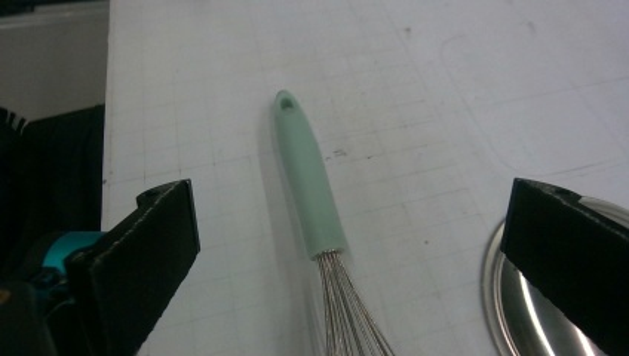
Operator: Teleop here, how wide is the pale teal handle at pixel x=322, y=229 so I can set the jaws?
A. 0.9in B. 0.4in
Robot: A. 0.9in
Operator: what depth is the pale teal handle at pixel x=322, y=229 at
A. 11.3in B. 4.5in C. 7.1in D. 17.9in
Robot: C. 7.1in
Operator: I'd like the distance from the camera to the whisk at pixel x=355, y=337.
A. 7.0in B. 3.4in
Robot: A. 7.0in
